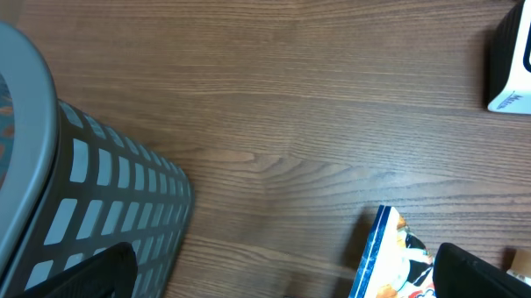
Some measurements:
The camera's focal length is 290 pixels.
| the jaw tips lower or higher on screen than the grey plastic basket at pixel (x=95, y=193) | lower |
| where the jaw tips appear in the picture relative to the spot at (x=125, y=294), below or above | above |
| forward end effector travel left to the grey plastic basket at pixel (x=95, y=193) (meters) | 0.085 |
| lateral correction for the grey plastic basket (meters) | 0.120 to the left |
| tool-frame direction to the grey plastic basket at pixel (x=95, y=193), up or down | down |
